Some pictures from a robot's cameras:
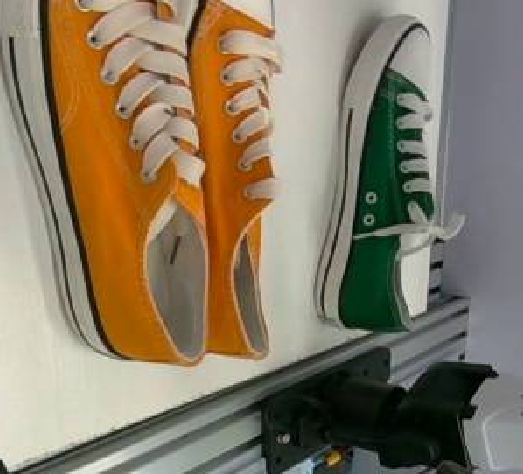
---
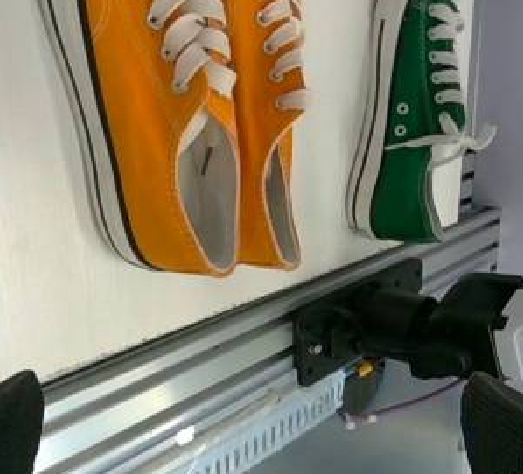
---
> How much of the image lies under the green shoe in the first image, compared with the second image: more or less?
less
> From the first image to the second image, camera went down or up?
down
